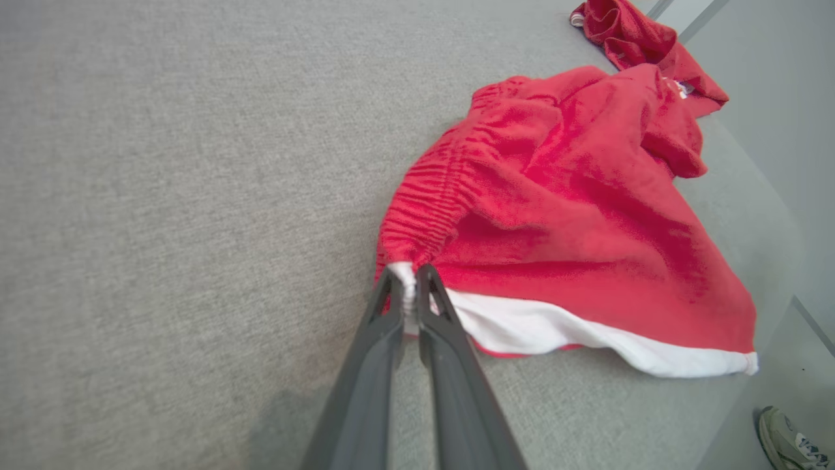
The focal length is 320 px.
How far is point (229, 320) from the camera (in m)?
0.112
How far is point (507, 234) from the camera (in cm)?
13.8
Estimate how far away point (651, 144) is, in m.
0.232
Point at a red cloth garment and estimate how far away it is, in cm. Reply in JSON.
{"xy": [543, 213], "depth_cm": 13.7}
